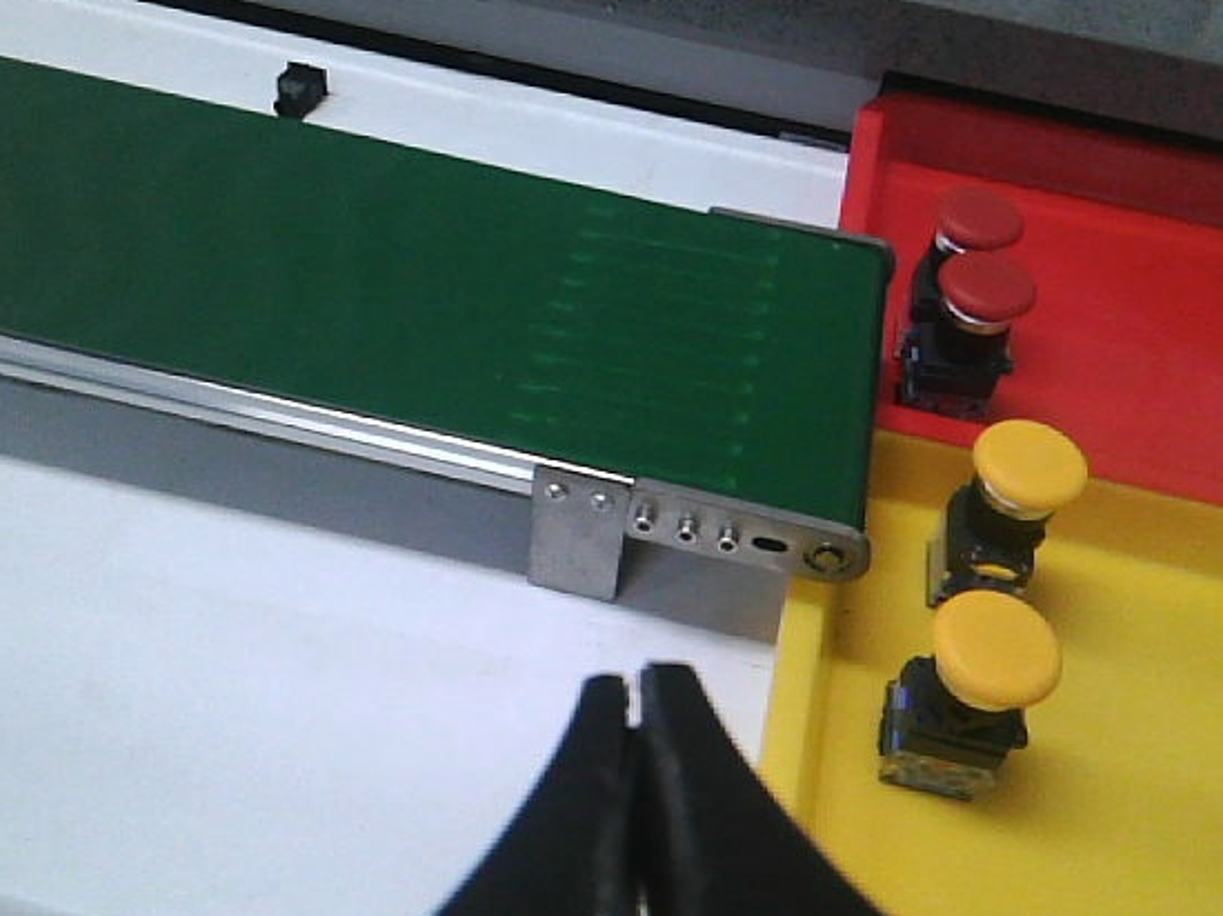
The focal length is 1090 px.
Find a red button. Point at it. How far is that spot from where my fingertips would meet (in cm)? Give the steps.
Where the fingertips would meet: pixel (657, 757), depth ≈ 11.7 cm
Red button: pixel (979, 216), depth ≈ 45.6 cm
Forward = object depth − fingertip depth = 45.6 − 11.7 = 33.9 cm
Right of the fingertips ≈ 14.2 cm
Down from the fingertips ≈ -13.1 cm
Distance = √(forward² + right² + down²) = √(33.9² + 14.2² + (-13.1)²) = 39.0 cm
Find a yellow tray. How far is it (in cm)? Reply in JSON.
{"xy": [1152, 859], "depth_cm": 36.1}
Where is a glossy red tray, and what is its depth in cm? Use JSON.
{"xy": [1181, 347], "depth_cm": 53.0}
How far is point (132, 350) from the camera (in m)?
0.374
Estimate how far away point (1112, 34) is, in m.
0.534
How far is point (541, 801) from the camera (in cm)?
8.6
